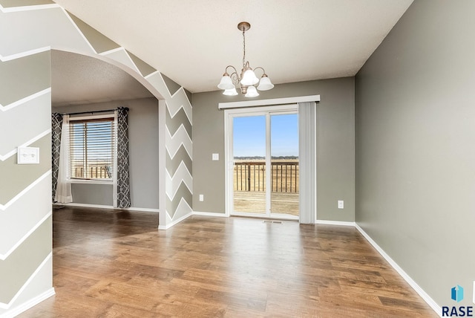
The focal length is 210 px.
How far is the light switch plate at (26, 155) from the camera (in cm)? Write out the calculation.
Endpoints: (16, 155), (39, 155)
Physical size ≈ 16.5 cm
Size in the image = 39 − 16 = 23 px
Distance from the camera = focal length × physical size ÷ size in the image = 210 × 16.5 ÷ 23 = 150.7 cm
